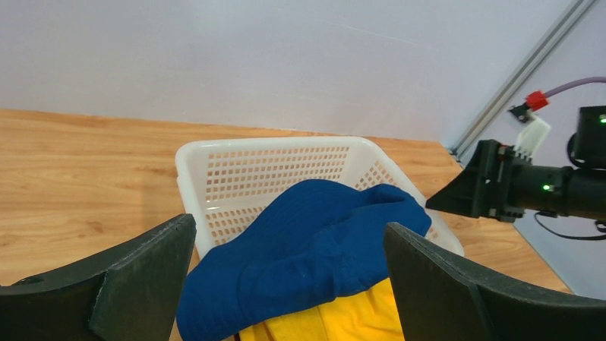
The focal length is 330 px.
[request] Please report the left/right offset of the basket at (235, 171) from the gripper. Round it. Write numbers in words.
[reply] left: eight centimetres
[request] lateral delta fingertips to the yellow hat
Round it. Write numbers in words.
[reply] right: five centimetres
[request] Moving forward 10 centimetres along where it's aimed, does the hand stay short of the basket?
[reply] yes
